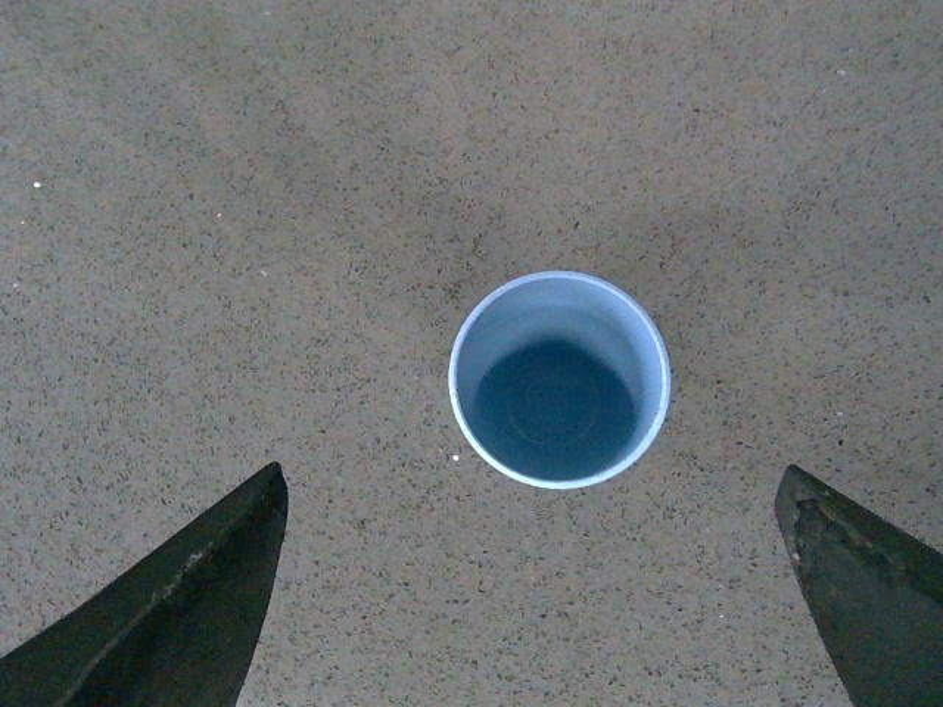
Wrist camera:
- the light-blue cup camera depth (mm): 309
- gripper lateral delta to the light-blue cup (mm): 37 right
